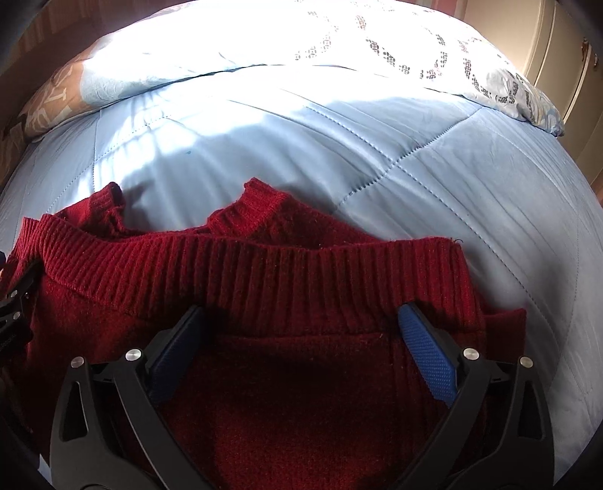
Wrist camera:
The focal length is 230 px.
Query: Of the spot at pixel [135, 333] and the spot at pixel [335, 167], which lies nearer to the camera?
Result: the spot at pixel [135, 333]
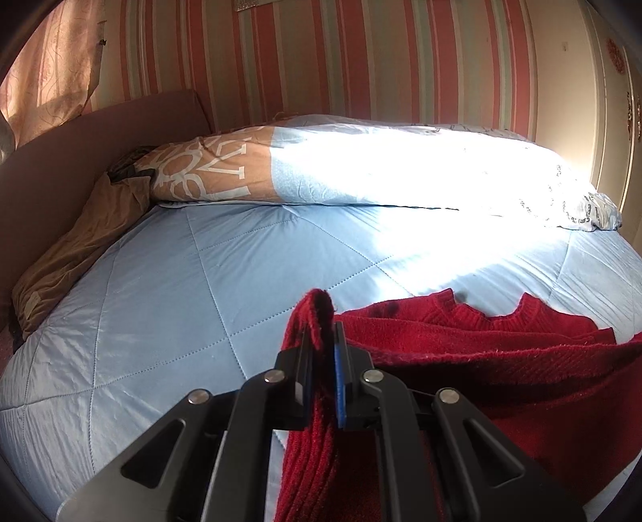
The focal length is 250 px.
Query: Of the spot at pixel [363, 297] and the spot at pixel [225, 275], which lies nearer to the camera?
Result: the spot at pixel [363, 297]
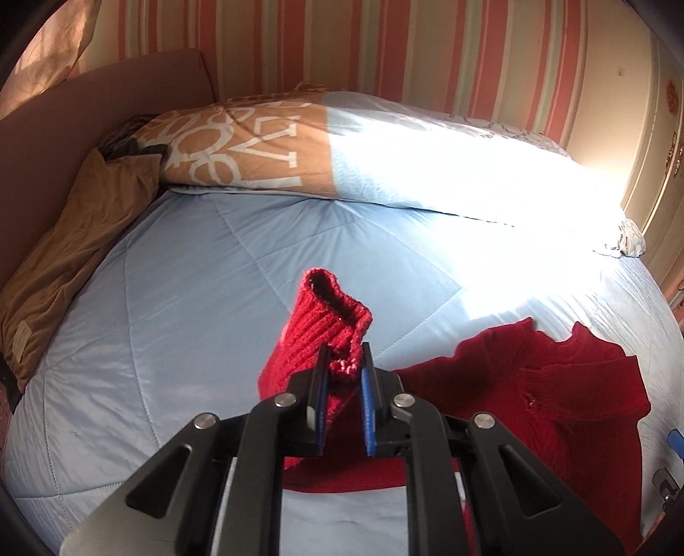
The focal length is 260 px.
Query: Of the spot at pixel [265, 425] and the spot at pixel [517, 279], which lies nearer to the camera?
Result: the spot at pixel [265, 425]
